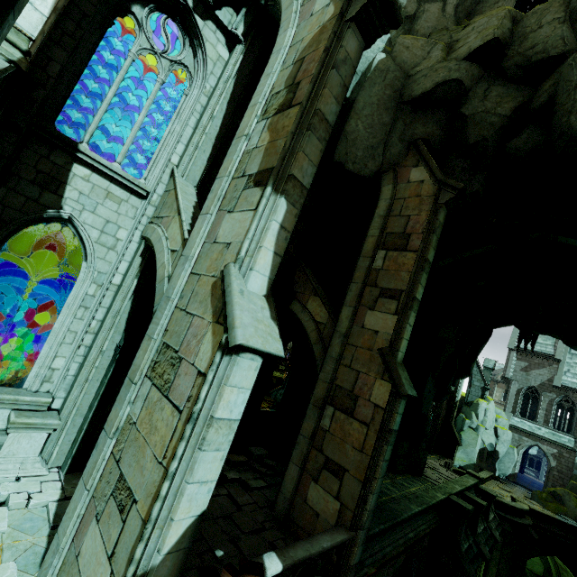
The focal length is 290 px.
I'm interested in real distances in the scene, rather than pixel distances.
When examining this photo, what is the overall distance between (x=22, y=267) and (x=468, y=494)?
26305mm

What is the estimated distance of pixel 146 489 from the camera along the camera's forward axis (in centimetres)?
392

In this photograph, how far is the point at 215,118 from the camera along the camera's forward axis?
8.94 meters

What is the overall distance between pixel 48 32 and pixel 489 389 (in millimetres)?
45434

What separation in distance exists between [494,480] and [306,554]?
37.8m

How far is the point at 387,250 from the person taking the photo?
9.66 metres

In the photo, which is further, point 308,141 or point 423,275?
point 423,275

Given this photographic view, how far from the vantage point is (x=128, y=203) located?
8156 millimetres

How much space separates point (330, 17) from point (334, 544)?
36.5ft

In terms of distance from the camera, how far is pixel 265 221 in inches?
179

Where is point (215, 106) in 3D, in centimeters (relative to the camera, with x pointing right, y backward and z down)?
(-227, -893, -562)

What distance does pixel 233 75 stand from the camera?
9.11m

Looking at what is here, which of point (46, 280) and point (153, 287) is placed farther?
point (46, 280)

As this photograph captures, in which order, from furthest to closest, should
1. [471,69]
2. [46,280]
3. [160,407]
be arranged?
[46,280] → [471,69] → [160,407]

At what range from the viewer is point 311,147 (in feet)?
15.9

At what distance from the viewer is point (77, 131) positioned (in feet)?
25.3

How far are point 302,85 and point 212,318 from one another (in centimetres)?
447

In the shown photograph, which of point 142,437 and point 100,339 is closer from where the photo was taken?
point 142,437

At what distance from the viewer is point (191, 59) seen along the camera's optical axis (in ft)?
29.5

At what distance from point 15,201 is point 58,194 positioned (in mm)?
823

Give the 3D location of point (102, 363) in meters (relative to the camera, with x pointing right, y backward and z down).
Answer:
(-4.99, -7.73, 2.02)

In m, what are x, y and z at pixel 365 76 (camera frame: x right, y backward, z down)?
(3.01, -11.26, -8.29)

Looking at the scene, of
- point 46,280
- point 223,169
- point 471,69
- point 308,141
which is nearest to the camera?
point 308,141
